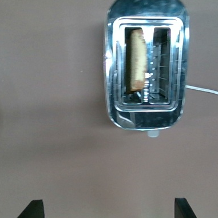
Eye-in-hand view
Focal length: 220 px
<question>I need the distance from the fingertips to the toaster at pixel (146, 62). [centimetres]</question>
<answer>Roughly 30.3 centimetres.</answer>
